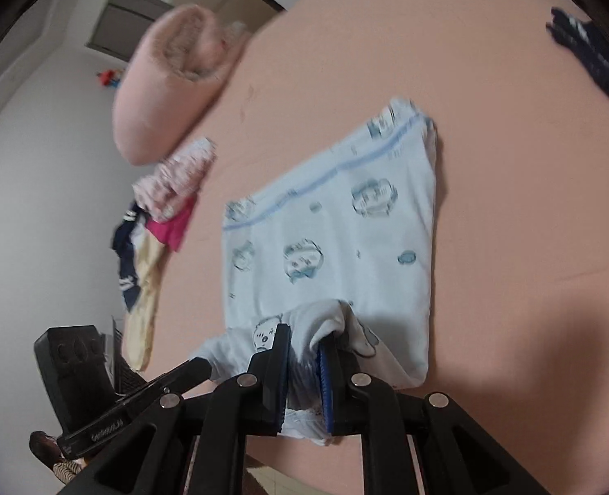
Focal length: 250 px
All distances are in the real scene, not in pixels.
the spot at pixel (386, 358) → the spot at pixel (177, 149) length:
102.6 cm
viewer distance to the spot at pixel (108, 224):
133.5 cm
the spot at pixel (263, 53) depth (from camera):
61.4 cm
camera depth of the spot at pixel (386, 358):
11.5 cm
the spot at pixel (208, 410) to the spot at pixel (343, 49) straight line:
47.1 cm
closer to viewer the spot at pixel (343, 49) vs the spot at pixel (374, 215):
The spot at pixel (374, 215)
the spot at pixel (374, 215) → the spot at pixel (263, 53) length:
75.8 cm
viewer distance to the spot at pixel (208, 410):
5.9 cm
